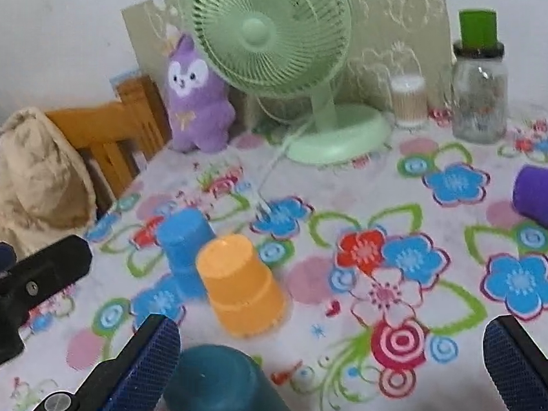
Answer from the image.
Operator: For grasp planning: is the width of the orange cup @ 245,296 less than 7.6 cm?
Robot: Yes
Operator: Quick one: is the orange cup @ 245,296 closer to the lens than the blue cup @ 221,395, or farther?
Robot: farther
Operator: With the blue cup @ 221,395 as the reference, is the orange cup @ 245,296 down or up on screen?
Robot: up
